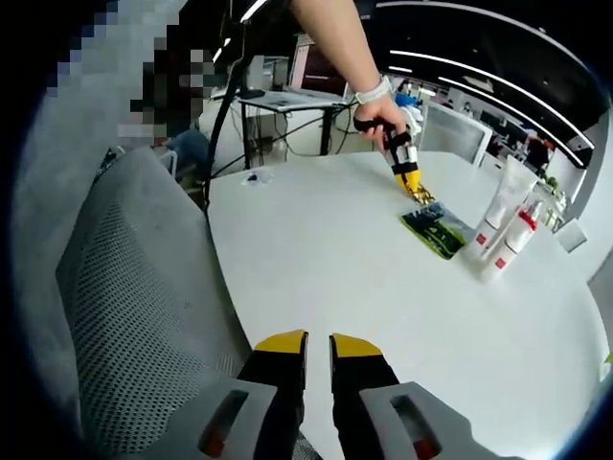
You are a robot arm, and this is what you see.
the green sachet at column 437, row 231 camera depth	0.31 metres
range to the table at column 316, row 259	0.25 metres
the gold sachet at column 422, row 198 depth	0.39 metres
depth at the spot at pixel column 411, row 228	0.31 metres
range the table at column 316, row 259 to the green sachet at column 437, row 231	0.22 metres
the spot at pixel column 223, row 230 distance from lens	0.27 metres
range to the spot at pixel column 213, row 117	1.19 metres
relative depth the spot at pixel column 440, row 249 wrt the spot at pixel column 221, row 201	-0.04 metres
